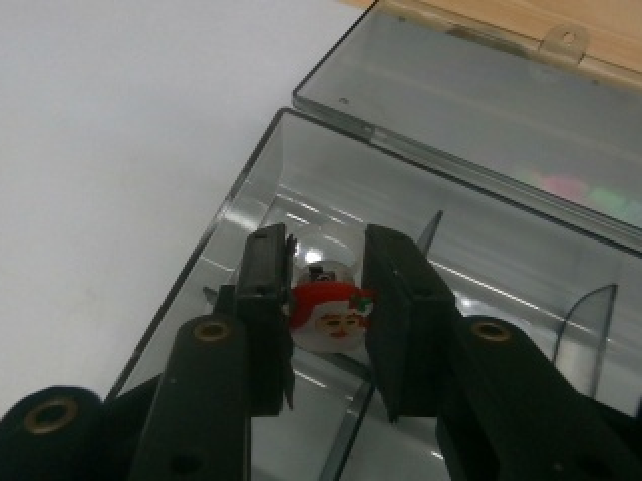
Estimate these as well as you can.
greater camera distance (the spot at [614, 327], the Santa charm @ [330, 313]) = spot at [614, 327]
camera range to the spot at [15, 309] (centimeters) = 15
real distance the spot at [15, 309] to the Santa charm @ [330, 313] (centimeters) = 13
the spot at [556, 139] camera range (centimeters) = 20
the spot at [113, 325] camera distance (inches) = 6
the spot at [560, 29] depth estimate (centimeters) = 22
